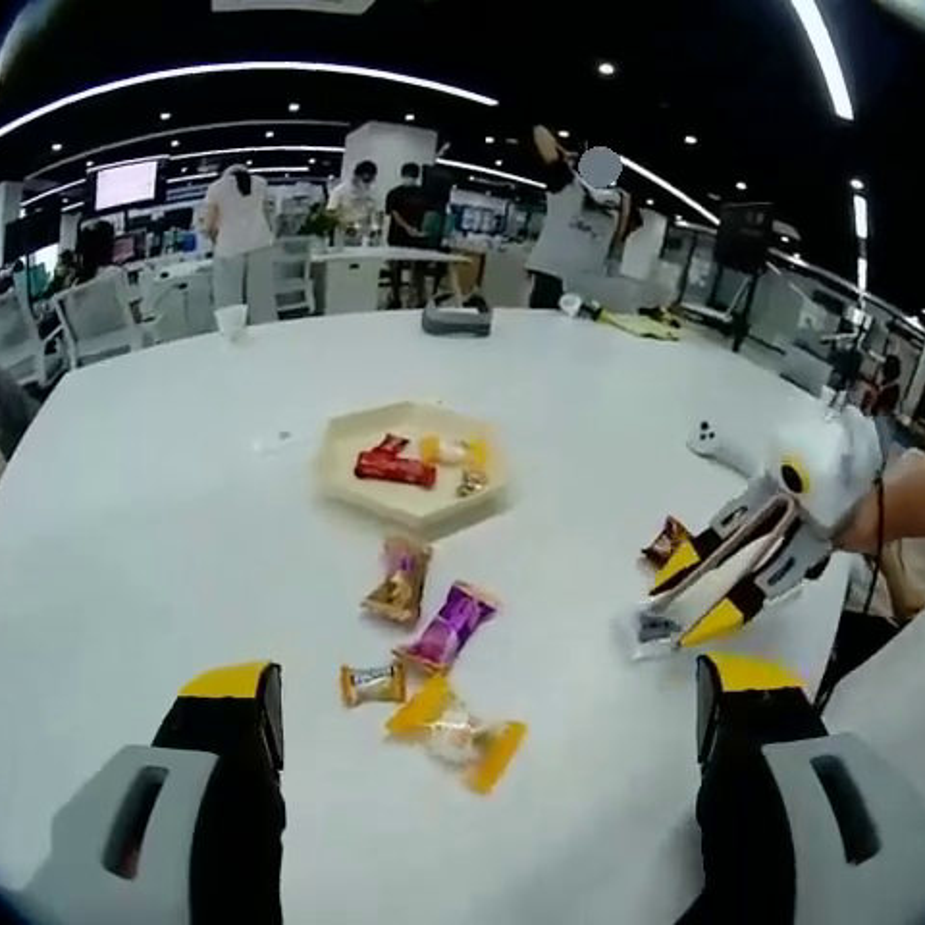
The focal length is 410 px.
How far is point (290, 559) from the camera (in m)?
0.310
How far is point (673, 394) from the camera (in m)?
0.822
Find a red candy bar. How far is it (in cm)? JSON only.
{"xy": [374, 463], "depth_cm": 40.9}
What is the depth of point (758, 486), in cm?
26.4
